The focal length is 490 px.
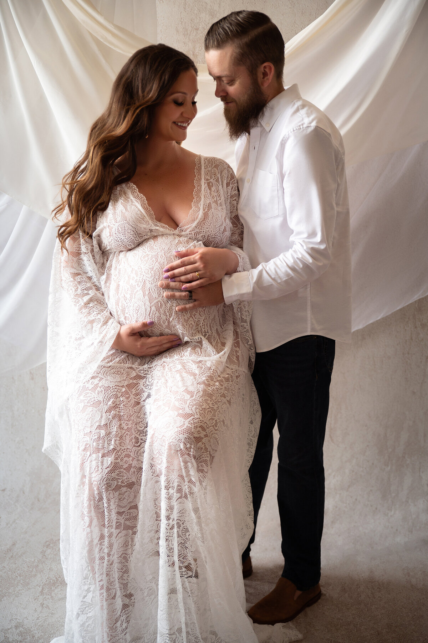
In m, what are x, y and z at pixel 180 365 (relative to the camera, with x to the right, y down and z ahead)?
(-0.10, 0.13, 1.50)

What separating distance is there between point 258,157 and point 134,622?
144cm

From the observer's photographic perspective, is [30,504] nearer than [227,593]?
No

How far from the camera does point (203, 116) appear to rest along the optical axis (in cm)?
202

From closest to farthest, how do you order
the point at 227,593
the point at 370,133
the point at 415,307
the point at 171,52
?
1. the point at 227,593
2. the point at 171,52
3. the point at 370,133
4. the point at 415,307

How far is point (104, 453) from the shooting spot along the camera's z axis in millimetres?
1369

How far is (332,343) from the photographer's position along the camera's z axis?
5.57 feet

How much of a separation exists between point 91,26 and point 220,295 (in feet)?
4.01

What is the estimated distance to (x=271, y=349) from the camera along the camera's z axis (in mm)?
1660

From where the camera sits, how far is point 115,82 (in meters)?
1.69

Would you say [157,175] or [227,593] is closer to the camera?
[227,593]

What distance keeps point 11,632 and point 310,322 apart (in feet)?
4.85

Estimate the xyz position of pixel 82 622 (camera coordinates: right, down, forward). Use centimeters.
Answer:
(-35, 81, 133)

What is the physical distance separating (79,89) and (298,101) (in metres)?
0.91

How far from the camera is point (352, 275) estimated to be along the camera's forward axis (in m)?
2.08

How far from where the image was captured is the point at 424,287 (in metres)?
2.10

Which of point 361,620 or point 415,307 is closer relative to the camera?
point 361,620

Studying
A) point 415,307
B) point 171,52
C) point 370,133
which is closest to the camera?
point 171,52

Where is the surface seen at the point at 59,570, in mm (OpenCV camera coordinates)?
(-631, 1017, 2023)

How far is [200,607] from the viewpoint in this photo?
1.31m

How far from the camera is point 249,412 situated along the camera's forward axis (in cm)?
169

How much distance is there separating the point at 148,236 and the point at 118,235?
0.31 ft

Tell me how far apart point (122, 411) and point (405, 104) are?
1531 mm
